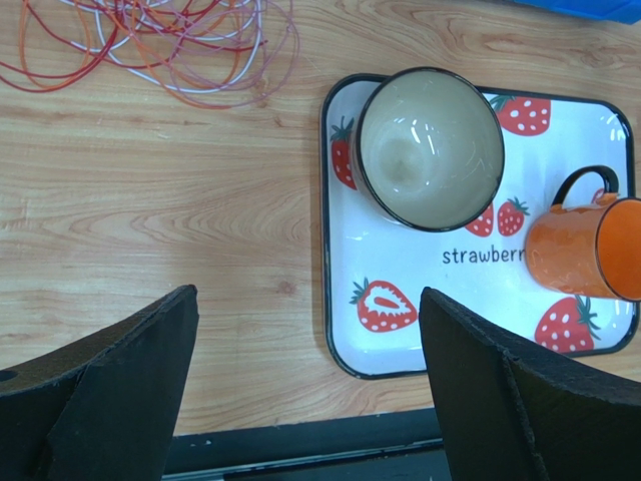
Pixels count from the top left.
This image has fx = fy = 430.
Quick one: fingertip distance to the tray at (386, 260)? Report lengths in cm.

About 25.3 cm

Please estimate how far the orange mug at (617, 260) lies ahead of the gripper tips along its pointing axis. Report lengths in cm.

About 16.4 cm

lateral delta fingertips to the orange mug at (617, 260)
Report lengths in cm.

Right 28.4 cm

